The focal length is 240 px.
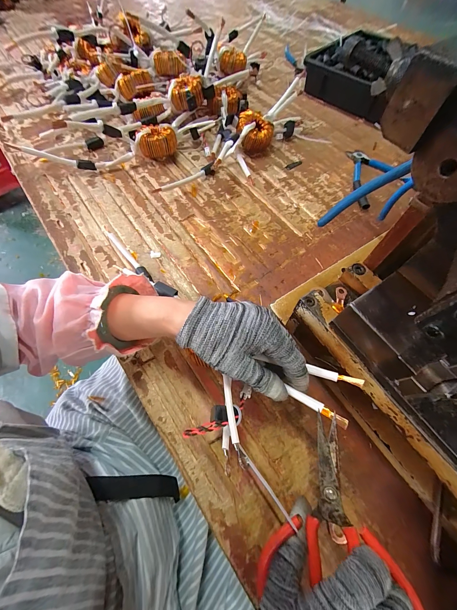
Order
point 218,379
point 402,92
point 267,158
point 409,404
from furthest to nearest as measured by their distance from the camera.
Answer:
point 267,158 > point 218,379 > point 409,404 > point 402,92

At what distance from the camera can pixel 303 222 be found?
0.40m

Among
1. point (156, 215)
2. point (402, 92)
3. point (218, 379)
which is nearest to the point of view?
point (402, 92)

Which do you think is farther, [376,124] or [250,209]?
[376,124]

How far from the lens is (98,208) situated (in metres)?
0.40

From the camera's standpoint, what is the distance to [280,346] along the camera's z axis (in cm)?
20.6

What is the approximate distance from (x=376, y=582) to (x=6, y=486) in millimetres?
247

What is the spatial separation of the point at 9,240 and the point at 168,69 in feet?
4.01

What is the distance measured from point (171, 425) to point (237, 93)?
0.61m

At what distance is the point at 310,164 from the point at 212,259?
283mm

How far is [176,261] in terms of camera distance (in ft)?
1.18

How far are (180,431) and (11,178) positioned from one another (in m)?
1.51

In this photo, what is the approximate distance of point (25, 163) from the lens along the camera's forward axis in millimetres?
443

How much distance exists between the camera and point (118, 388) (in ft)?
1.24

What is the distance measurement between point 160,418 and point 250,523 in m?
0.13

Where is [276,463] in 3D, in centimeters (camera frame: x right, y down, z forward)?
(5.0, 16.6, 25.0)

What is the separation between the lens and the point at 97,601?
0.721ft

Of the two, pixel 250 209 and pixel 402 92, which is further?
pixel 250 209

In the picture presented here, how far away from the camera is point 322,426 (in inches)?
8.04

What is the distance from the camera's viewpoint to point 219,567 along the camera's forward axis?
0.35 metres

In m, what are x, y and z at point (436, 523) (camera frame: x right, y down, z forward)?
(0.189, 0.199, 0.218)

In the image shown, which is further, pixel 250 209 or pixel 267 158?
pixel 267 158

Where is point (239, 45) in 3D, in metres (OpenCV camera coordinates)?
(0.027, -0.632, 0.584)
